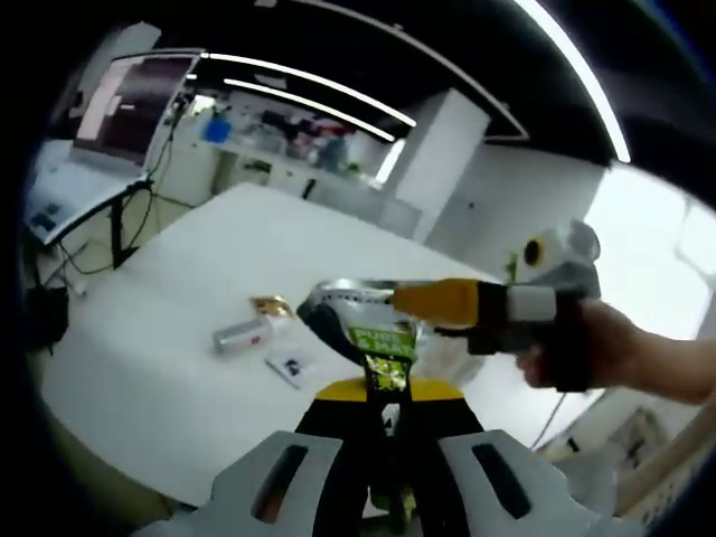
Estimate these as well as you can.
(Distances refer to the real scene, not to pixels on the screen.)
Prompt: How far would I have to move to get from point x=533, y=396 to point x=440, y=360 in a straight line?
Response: 13.2 inches

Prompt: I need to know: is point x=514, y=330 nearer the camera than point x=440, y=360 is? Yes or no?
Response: yes

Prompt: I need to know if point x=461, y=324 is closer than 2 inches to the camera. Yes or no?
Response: no

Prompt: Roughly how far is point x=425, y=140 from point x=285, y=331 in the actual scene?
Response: 107.4 inches

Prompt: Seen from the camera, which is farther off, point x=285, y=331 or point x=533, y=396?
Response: point x=533, y=396

